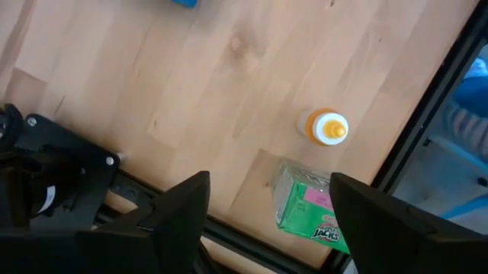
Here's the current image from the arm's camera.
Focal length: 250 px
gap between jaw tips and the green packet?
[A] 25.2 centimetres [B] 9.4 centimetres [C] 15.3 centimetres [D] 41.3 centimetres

B

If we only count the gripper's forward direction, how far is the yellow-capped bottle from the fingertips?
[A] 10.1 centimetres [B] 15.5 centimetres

A

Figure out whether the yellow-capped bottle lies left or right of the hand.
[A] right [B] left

A

